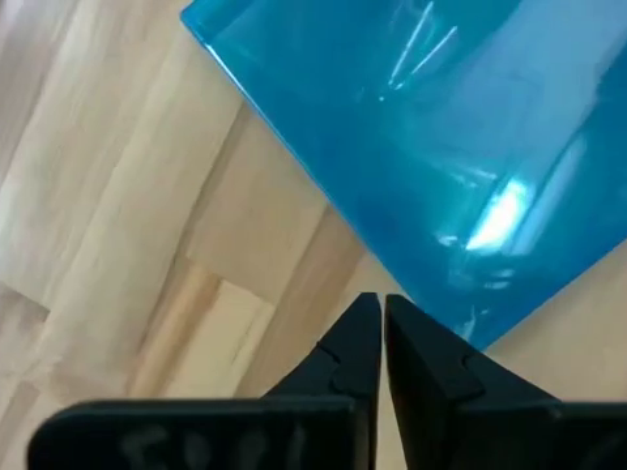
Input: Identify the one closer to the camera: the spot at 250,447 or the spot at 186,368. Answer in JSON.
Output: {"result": "spot at 250,447"}
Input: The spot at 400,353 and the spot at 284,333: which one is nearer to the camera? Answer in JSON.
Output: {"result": "spot at 400,353"}
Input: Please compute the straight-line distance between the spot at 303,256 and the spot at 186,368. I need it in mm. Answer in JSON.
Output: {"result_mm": 70}
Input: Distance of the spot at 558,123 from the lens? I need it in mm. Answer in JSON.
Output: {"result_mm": 147}
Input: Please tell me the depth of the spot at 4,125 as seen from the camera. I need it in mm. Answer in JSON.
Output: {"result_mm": 191}
